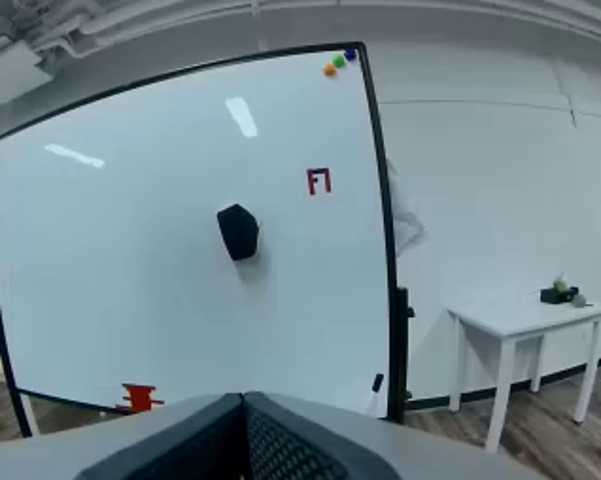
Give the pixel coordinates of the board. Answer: 180,237
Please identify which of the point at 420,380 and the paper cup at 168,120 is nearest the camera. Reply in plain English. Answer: There isn't a paper cup in this view.
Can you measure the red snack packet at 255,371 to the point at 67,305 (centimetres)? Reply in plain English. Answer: This image doesn't seem to have a red snack packet in it.
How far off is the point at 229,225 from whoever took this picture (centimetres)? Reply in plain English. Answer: About 58.6 centimeters.
